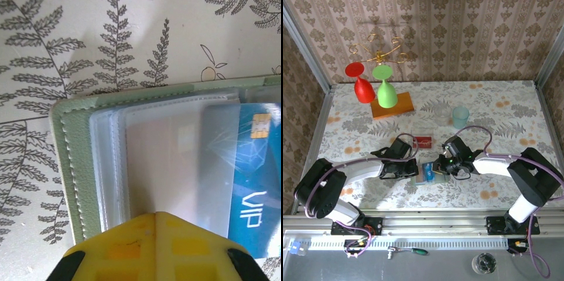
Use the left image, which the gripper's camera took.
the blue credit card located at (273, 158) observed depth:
10.2 cm
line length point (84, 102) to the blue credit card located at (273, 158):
8.7 cm
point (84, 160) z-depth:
8.2 cm
